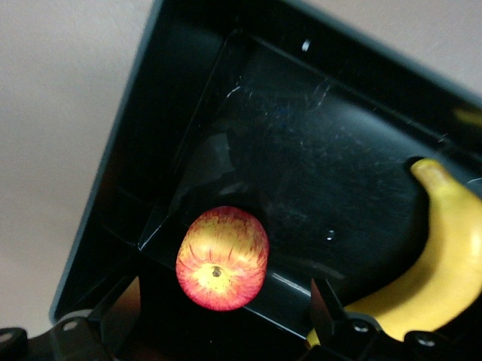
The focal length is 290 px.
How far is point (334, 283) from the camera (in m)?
0.264
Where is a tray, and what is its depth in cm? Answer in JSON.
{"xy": [323, 150], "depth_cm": 23.2}
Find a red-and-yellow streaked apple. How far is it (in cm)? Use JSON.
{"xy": [222, 259], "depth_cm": 19.8}
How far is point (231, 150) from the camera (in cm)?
24.4
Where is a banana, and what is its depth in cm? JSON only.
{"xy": [445, 263], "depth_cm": 20.7}
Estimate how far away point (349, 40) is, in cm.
12.6
